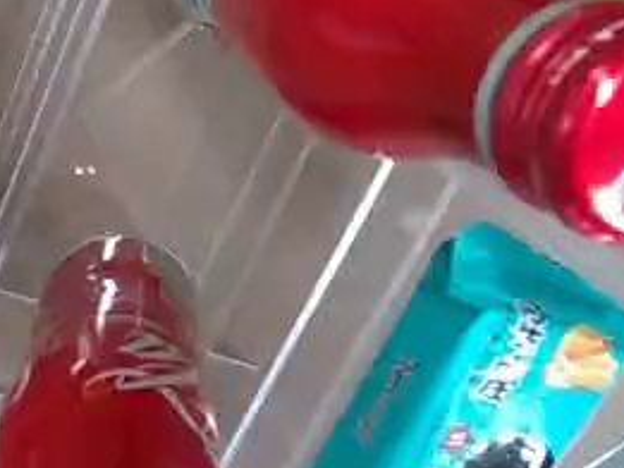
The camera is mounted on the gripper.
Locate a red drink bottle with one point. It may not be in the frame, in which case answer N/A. (101,423)
